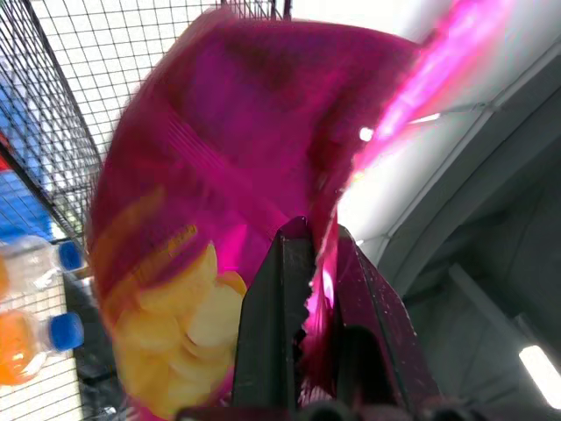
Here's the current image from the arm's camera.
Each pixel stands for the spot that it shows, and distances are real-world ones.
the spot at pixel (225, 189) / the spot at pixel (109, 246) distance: 5.5 centimeters
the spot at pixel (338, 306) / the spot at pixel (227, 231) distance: 6.0 centimeters
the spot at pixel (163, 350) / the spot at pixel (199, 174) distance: 6.1 centimeters
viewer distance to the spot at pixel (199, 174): 12.2 centimeters
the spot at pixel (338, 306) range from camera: 6.7 centimeters
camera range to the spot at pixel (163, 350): 11.4 centimeters
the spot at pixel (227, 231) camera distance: 11.7 centimeters
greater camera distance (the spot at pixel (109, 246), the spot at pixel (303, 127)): the spot at pixel (109, 246)
